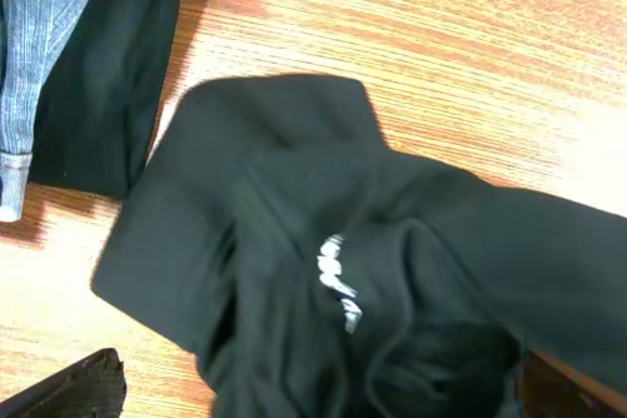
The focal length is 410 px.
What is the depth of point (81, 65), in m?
0.179
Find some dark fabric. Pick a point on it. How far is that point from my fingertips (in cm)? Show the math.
Where the fingertips would meet: pixel (319, 370), depth ≈ 9.5 cm
Dark fabric: pixel (101, 89), depth ≈ 18.6 cm
Forward = object depth - fingertip depth = 18.6 - 9.5 = 9.1 cm
Right of the fingertips ≈ -10.2 cm
Down from the fingertips ≈ -9.7 cm
Total distance = √(forward² + right² + down²) = √(9.1² + (-10.2)² + (-9.7)²) = 16.8 cm
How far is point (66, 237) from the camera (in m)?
0.229
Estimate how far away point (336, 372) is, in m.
0.227
